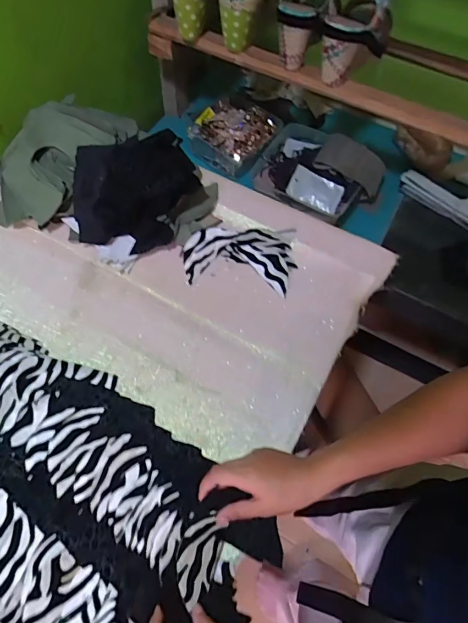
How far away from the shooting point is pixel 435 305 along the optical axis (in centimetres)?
76.5

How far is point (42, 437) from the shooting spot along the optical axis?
1.671 feet

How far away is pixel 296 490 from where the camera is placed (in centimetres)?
45.2

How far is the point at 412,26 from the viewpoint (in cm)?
82.6

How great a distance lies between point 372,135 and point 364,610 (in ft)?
2.87

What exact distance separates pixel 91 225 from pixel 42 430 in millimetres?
288

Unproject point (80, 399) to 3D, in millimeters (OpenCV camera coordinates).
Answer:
(-193, 111, 541)

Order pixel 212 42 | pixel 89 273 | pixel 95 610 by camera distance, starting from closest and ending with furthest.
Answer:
pixel 95 610 → pixel 89 273 → pixel 212 42

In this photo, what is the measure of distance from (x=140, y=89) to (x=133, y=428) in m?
0.76

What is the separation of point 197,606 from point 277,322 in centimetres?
34.3

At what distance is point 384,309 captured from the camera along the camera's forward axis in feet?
2.79

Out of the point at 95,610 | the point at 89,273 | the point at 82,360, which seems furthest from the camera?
the point at 89,273

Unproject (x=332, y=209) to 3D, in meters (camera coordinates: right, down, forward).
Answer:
(0.183, -0.191, 0.797)

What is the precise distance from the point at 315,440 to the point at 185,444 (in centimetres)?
77.1

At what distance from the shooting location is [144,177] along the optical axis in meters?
0.61

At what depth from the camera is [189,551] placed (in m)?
0.46

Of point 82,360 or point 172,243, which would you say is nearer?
point 82,360

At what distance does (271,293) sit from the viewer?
0.63 meters

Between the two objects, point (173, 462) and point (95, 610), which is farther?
point (173, 462)

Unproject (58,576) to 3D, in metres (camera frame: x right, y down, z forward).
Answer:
(-0.181, 0.271, 0.449)

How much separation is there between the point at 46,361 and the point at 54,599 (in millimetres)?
263

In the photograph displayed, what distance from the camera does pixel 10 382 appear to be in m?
0.54
